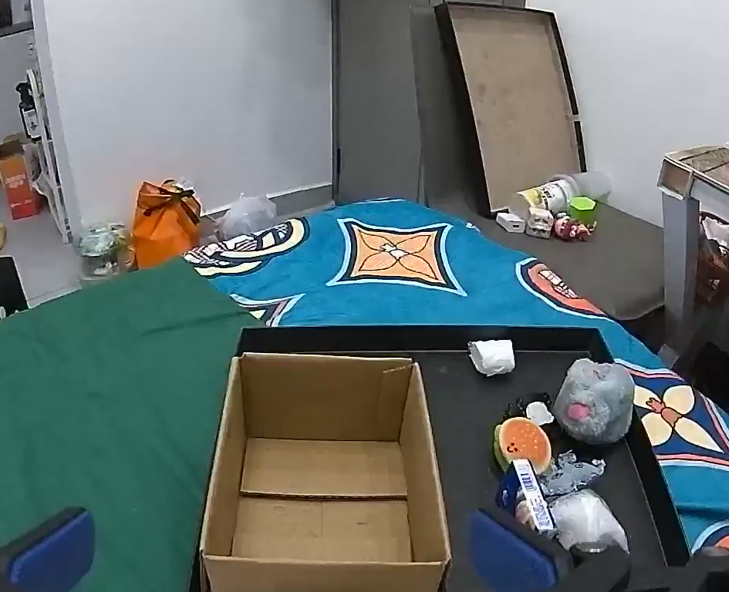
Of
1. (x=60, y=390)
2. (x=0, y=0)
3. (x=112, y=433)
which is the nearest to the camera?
(x=112, y=433)

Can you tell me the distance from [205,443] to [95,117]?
131.3 cm

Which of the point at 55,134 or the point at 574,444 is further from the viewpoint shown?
the point at 55,134

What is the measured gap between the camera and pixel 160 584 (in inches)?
15.17

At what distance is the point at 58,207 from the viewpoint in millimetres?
1764

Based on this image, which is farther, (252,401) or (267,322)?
(267,322)

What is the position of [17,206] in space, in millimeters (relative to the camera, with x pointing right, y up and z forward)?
(-1329, 394, 1930)

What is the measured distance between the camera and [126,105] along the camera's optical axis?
1.510m

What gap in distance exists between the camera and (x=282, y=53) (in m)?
1.727

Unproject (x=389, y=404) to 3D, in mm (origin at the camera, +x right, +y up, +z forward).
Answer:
(22, -92, 489)

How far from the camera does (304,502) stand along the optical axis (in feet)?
1.471

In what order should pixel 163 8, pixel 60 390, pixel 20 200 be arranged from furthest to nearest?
pixel 20 200
pixel 163 8
pixel 60 390

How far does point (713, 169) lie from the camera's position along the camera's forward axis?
598 millimetres

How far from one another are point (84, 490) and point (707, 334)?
1.109 m

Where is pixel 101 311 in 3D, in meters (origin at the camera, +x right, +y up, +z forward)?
(-0.344, -0.014, 0.699)

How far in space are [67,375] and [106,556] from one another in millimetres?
263

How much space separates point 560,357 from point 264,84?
143.9cm

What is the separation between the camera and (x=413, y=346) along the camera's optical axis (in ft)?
2.075

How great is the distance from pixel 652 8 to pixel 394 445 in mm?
994

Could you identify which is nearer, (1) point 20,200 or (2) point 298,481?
(2) point 298,481

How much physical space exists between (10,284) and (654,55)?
1.509m

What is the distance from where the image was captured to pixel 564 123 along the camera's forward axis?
3.852ft

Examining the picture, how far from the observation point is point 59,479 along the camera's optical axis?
1.531 ft
